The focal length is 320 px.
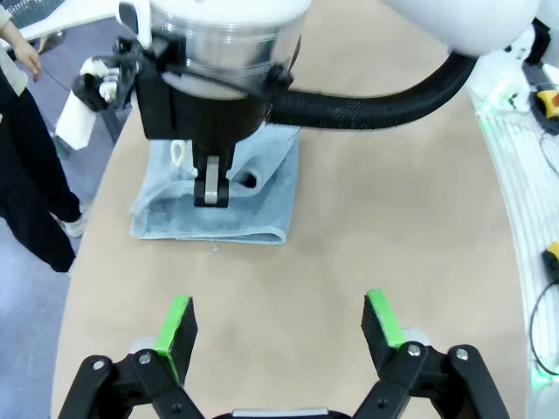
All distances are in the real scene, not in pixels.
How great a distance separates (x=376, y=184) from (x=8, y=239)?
6.205 feet

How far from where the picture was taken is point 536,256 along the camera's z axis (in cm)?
49.7

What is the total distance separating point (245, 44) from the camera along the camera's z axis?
13.5 centimetres

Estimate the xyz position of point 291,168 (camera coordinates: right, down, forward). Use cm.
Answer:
(1.7, -6.1, 40.5)

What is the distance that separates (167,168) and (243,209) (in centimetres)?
12.5

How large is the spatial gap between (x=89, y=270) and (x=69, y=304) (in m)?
0.053

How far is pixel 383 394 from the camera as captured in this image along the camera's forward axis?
0.075 metres

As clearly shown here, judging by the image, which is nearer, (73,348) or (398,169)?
(73,348)

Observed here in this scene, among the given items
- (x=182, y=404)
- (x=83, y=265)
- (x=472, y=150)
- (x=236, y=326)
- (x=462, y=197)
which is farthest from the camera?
(x=472, y=150)

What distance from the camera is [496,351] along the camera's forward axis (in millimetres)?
299

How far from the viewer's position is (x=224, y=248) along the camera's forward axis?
0.365m

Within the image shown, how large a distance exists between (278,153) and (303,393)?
28.5cm

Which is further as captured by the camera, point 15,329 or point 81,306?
point 15,329

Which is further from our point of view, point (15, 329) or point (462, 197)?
point (15, 329)

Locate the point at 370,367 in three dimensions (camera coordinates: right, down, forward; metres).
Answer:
(0.099, 0.162, 0.303)

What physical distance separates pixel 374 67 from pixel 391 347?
1.780ft

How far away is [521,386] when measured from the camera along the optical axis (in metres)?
0.273

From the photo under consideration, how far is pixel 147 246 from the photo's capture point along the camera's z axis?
14.39 inches

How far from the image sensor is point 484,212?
386 millimetres

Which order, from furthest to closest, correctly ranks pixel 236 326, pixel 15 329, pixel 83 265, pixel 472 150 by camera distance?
pixel 15 329
pixel 472 150
pixel 83 265
pixel 236 326

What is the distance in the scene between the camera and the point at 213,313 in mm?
330

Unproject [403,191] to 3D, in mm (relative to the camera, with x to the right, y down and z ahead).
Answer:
(168, -32, 399)

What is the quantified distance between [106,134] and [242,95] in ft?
6.007
